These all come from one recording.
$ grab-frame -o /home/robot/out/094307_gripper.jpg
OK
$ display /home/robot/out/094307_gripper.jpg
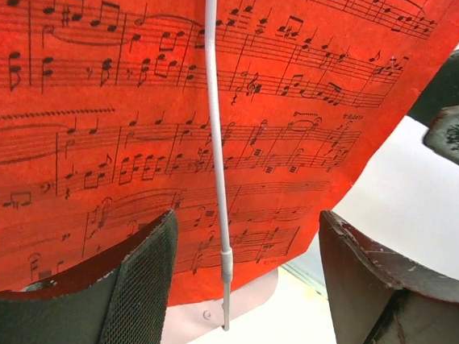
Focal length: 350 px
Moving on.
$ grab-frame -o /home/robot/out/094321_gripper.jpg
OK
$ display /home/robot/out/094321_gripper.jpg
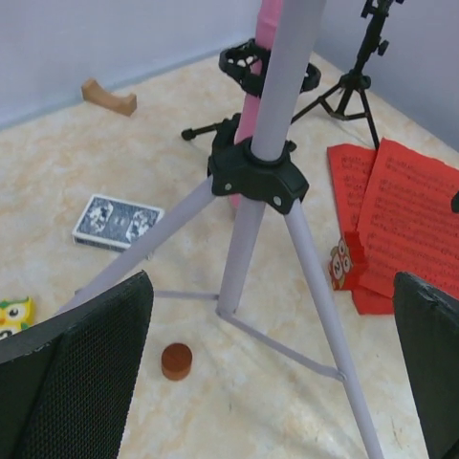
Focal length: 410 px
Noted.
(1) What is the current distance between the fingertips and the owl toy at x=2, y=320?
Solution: 36.0 cm
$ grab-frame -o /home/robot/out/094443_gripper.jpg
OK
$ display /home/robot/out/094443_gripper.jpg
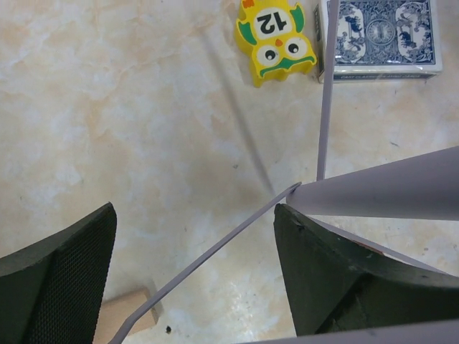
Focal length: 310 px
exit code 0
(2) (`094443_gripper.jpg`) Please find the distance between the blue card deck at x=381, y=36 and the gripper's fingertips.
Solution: 21.2 cm
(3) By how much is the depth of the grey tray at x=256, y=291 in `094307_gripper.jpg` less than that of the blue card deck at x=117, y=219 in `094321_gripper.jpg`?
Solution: 26.0 cm
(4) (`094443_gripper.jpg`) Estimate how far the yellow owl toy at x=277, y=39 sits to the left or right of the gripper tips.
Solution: right by 6.4 cm
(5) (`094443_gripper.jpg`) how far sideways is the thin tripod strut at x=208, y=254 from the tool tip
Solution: right by 1.1 cm
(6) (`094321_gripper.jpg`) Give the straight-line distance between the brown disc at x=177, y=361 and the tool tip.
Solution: 28.0 cm
